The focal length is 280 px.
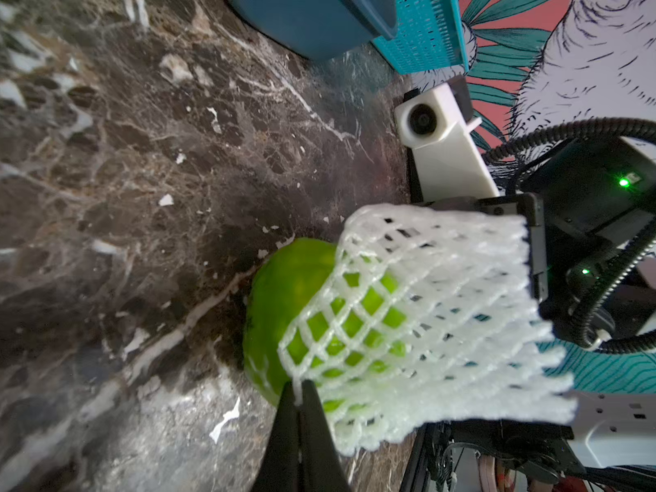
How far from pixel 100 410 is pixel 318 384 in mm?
71

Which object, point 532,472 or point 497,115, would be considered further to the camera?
point 497,115

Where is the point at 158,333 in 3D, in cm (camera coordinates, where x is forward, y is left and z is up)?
(9.9, 6.5, -3.1)

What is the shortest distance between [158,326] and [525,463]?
1.467 ft

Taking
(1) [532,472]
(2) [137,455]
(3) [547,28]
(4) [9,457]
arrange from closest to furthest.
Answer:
1. (4) [9,457]
2. (2) [137,455]
3. (1) [532,472]
4. (3) [547,28]

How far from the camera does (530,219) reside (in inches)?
6.64

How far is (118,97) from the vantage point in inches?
3.72

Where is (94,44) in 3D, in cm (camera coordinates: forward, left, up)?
(8.9, 8.4, 6.8)

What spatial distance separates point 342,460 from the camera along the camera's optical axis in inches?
7.96

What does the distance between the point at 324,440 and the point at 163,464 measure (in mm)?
72

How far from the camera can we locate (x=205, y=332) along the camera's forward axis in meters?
0.117

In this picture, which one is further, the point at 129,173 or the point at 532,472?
the point at 532,472

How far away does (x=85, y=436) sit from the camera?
7.7 cm

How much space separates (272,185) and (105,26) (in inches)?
3.87

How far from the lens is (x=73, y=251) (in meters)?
0.079

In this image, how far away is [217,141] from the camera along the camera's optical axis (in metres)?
0.134

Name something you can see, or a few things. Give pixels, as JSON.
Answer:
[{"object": "foam net", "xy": [436, 298]}, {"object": "custard apple", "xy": [274, 298]}]

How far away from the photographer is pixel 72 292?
7.8 centimetres
